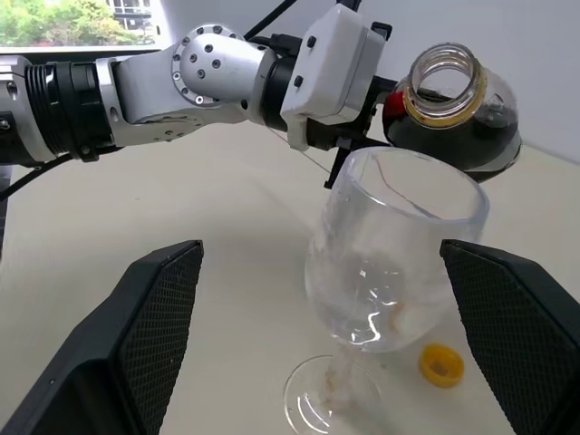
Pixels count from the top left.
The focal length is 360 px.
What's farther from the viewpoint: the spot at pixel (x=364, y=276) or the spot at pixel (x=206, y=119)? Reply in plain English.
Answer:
My answer is the spot at pixel (x=206, y=119).
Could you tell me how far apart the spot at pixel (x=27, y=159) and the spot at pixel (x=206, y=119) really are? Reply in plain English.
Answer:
Somewhere around 124 millimeters.
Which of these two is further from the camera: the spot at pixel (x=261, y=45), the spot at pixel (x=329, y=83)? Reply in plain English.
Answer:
The spot at pixel (x=261, y=45) lies farther out.
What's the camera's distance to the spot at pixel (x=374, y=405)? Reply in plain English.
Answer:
I'd say 253 millimeters.
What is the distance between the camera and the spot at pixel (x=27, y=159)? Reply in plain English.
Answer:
Its depth is about 239 millimeters.
